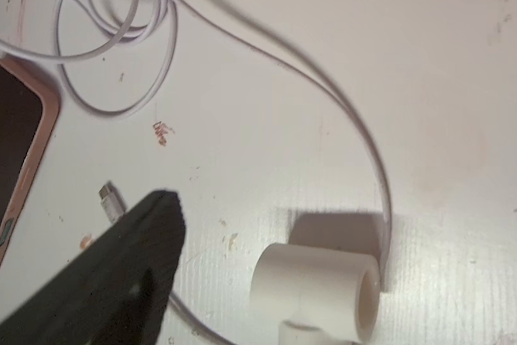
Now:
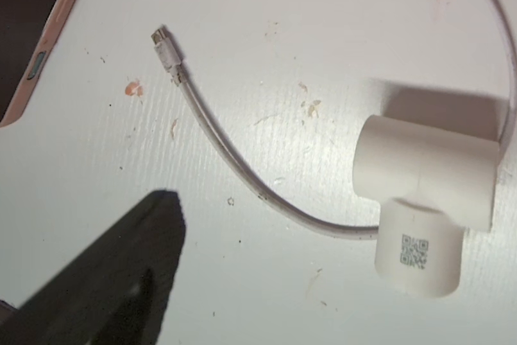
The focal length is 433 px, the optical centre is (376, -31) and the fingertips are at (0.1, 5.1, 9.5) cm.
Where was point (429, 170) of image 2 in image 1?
[307, 291]
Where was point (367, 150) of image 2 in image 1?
[261, 278]
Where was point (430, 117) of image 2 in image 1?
[323, 238]
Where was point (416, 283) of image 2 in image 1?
out of view
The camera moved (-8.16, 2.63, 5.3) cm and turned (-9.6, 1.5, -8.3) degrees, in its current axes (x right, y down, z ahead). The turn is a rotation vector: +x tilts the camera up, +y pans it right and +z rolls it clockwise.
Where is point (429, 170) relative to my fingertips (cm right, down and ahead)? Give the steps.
Same point in image 1: (307, 291)
Lens distortion: small
With the camera's turn undone = (307, 291) rotated by (9.6, -1.5, 8.3) degrees = (266, 179)
Parallax in x = 266 - 429 = -163 px
Pixels from centre = 266 - 376 = -110 px
Depth = (focal length * move right - pixels from centre * move ahead) / parallax = (433 * (-8.16) - (-110) * 5.3) / (-163) = (-3533.28 - (-583)) / (-163) = -2950.28 / (-163) = 18.1 cm
Right of the camera ~ 2.2 cm
Down from the camera ~ 7.9 cm
Offset = (right, down, depth) - fingertips = (2.2, 7.9, 18.1) - (0.1, 5.1, 9.5) = (2.1, 2.8, 8.6) cm
Between the fingers? no
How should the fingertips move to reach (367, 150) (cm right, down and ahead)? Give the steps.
Same point in image 1: (261, 278)
Lens distortion: small
With the camera's turn undone = (261, 278) rotated by (9.6, -1.5, 8.3) degrees = (225, 163)
Parallax in x = 225 - 367 = -142 px
Pixels from centre = 225 - 376 = -151 px
Depth = (focal length * move right - pixels from centre * move ahead) / parallax = (433 * (-8.16) - (-151) * 5.3) / (-142) = (-3533.28 - (-800.3)) / (-142) = -2732.98 / (-142) = 19.2 cm
Right of the camera ~ -0.4 cm
Down from the camera ~ 7.5 cm
Offset = (right, down, depth) - fingertips = (-0.4, 7.5, 19.2) - (0.1, 5.1, 9.5) = (-0.5, 2.4, 9.7) cm
Between the fingers? no
